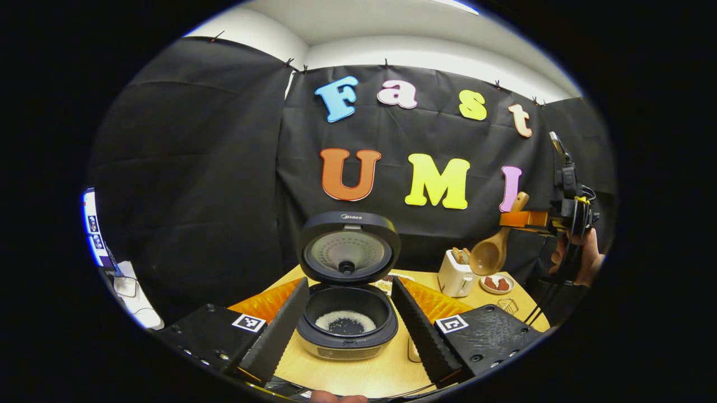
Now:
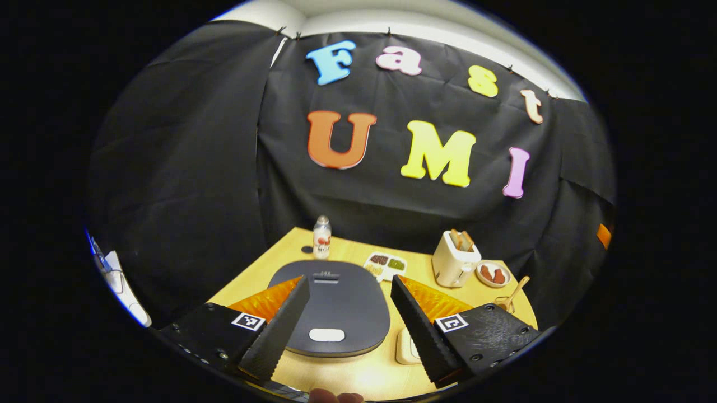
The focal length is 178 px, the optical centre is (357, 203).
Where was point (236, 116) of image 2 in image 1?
[255, 151]
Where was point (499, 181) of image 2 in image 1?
[495, 199]
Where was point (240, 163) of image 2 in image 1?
[260, 194]
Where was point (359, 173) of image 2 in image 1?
[368, 204]
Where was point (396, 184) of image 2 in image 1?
[402, 212]
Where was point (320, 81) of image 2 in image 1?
[330, 119]
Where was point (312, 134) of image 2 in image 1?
[325, 170]
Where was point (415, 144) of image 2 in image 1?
[416, 175]
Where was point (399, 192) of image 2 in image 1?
[404, 219]
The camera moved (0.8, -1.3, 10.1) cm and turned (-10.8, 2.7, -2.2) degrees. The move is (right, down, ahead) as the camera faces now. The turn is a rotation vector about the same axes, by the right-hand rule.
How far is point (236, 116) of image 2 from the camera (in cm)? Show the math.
Same point in image 1: (255, 151)
Lens distortion: too large to triangulate
Depth ≈ 57.4 cm
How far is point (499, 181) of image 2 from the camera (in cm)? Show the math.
Same point in image 1: (495, 199)
Lens distortion: too large to triangulate
Depth ≈ 66.6 cm
